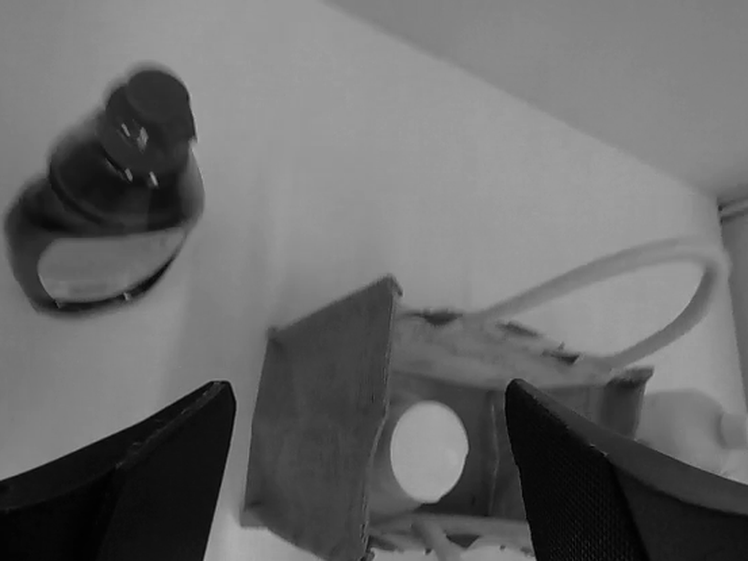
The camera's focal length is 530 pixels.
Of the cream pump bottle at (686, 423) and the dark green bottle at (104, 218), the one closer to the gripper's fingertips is the dark green bottle.
